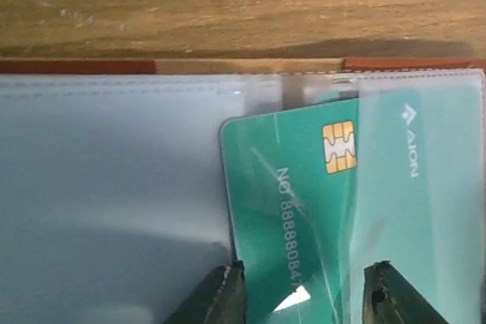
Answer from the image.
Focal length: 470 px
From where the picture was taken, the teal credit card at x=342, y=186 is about 11 cm away.
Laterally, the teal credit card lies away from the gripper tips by 1 cm to the right.
